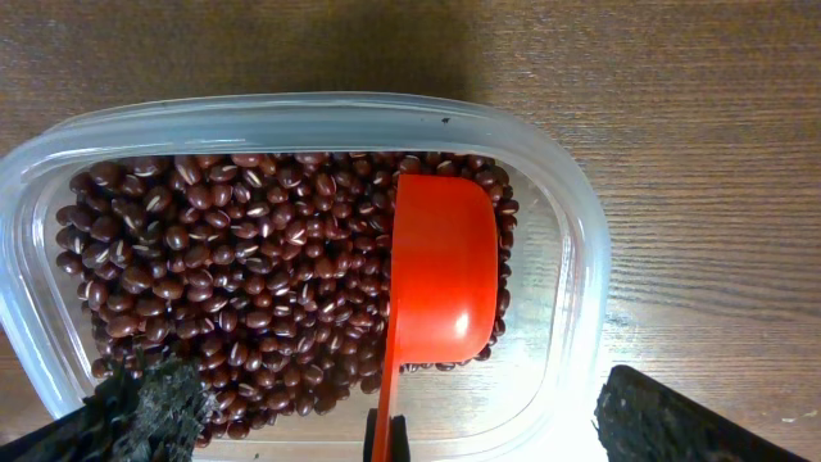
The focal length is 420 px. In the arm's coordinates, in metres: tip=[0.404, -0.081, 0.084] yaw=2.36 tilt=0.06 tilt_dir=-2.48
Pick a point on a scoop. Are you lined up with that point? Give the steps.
Scoop: at (443, 261)
Where the gripper would land: (406, 329)
Error right in the image ≈ 0.010 m
Error up in the image ≈ 0.018 m
Image right, in the arm's axes = (cos(yaw), sin(yaw)) = (cos(2.36), sin(2.36)) = (-0.710, 0.704)
Image up, in the arm's axes = (-sin(yaw), cos(yaw)) = (-0.704, -0.710)
Move = error right * image right + error up * image up = 0.010 * (-0.710, 0.704) + 0.018 * (-0.704, -0.710) = (-0.020, -0.006) m
New position = tip + move = (0.404, -0.081) + (-0.020, -0.006) = (0.384, -0.087) m
Length of the move = sqrt((-0.020)^2 + (-0.006)^2) = 0.021 m
Lined up (within 0.02 m)? 0.021 >= 0.02, so no
